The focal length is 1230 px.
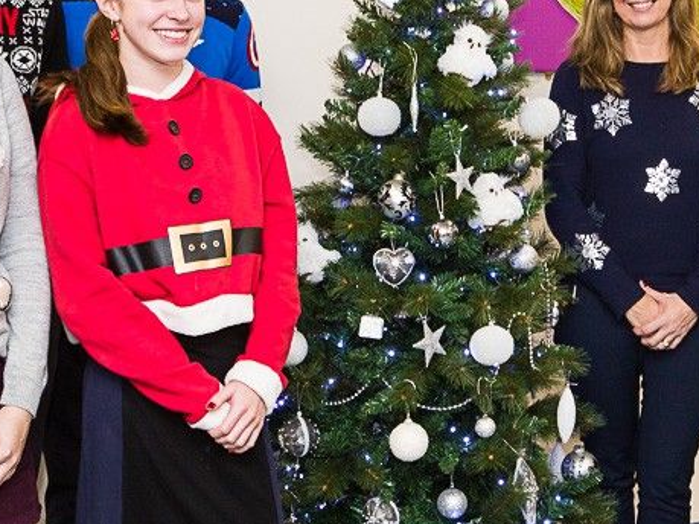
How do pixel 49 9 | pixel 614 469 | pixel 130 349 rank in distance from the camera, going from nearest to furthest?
pixel 130 349 < pixel 49 9 < pixel 614 469

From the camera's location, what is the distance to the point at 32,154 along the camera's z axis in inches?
76.6

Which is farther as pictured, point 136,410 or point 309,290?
point 309,290

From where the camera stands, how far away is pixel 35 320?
1.91 meters

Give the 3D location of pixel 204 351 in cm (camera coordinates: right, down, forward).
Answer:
(-23, 14, 201)

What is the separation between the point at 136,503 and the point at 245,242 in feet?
1.46

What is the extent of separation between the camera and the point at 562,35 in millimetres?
3249

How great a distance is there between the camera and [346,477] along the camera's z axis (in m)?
2.50

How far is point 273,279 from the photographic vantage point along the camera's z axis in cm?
208

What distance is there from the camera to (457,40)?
8.11ft

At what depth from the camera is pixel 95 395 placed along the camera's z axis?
203 cm

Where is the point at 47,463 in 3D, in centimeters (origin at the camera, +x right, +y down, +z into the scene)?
(-55, 37, 232)

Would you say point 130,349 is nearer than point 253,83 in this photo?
Yes

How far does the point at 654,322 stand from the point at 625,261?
15 centimetres

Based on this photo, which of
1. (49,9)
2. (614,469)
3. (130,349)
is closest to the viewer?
(130,349)

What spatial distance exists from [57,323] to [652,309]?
1.23m

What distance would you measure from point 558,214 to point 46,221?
1.16 m

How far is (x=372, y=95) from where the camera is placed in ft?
8.24

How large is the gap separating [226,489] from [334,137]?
0.80 metres

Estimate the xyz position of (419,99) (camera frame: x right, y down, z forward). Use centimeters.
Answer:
(14, -33, 249)

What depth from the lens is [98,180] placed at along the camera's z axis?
1.96 meters

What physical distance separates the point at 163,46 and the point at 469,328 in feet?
2.92
